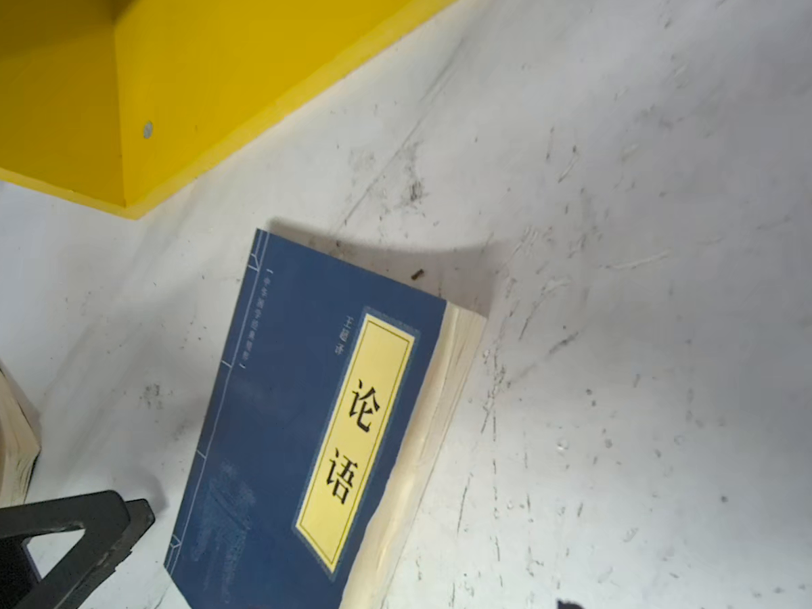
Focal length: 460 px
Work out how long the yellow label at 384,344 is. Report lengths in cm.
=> ~9.2 cm
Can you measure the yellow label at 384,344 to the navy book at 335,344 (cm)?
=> ~2.9 cm
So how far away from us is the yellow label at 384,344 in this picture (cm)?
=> ~17.5 cm
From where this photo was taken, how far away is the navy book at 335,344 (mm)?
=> ~194 mm
